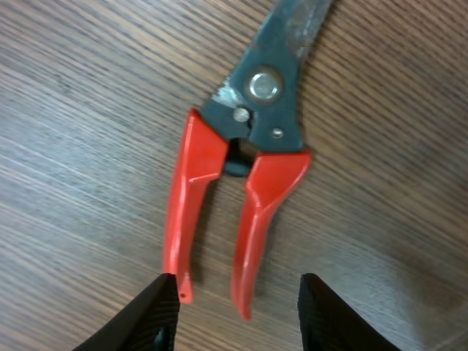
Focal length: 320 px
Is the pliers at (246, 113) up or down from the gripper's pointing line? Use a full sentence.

In gripper coordinates, pointing straight at the pliers at (246, 113) requires the gripper to move up.

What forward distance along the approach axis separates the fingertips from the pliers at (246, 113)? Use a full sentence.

Along the gripper's pointing direction, the pliers at (246, 113) lies ahead of the fingertips by 0.048 meters.

